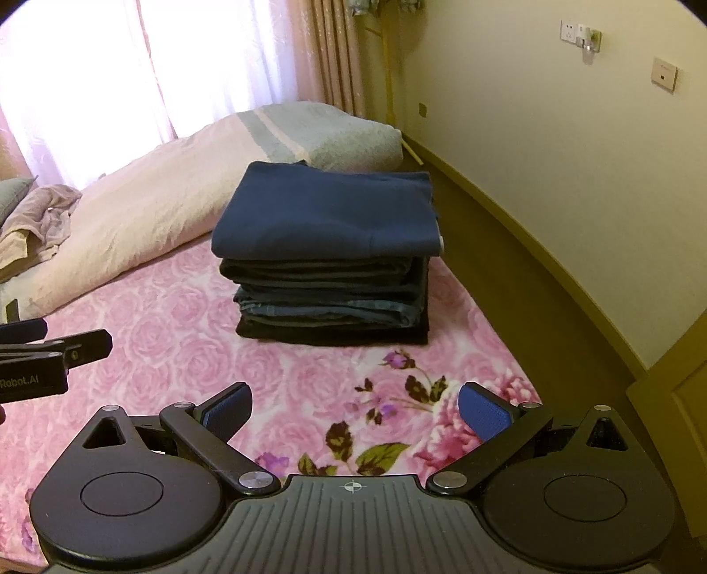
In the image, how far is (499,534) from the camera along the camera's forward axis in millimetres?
39

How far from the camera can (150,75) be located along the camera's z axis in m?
1.146

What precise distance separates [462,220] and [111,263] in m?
1.675

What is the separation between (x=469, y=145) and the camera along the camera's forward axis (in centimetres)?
163.8

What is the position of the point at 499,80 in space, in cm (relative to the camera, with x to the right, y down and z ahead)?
(73.6, -108.3, 117.9)

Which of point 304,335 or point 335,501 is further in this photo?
point 304,335

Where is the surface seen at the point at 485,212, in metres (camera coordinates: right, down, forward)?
(0.810, -0.533, 1.743)

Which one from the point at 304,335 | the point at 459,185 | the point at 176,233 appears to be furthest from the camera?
the point at 459,185

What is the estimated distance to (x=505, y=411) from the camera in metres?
0.087

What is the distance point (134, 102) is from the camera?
1.212m

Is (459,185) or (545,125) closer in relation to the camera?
(545,125)

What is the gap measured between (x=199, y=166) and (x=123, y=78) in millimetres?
1028

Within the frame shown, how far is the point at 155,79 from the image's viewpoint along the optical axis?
1.180 m

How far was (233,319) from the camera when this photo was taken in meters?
0.635

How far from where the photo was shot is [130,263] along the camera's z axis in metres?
0.784

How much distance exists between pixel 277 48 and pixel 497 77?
114.5cm

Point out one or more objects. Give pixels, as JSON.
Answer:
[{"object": "crumpled greyish garment", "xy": [48, 212]}]

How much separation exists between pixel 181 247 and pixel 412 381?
2.325 feet
